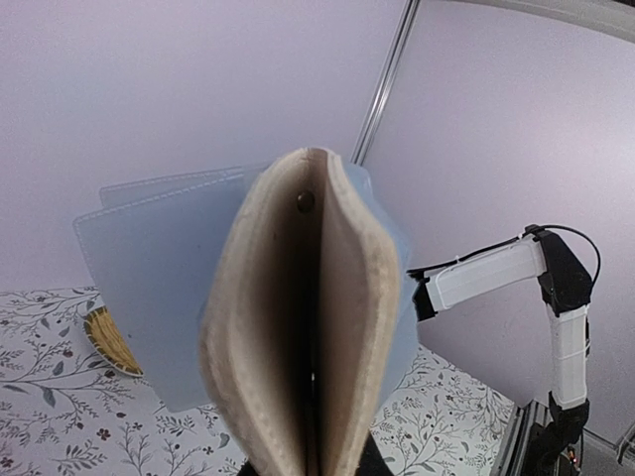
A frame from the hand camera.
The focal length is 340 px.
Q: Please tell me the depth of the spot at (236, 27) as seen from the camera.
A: 0.547 m
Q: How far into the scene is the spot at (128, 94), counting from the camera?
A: 0.468 m
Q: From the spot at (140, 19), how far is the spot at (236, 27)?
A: 0.189 m
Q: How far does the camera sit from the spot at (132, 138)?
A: 0.507 m
